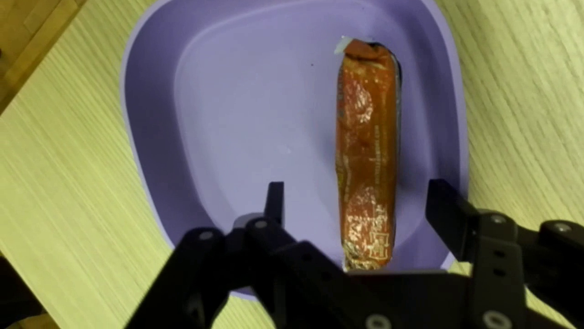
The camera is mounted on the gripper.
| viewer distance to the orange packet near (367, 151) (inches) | 6.3 |
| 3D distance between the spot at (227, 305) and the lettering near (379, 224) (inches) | 6.2 |
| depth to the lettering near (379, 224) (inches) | 6.7 |
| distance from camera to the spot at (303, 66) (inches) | 7.2 |
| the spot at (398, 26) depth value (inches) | 6.3 |
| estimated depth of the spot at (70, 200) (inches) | 11.3 |
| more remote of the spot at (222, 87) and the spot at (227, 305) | spot at (227, 305) |
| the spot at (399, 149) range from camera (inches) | 6.9 |
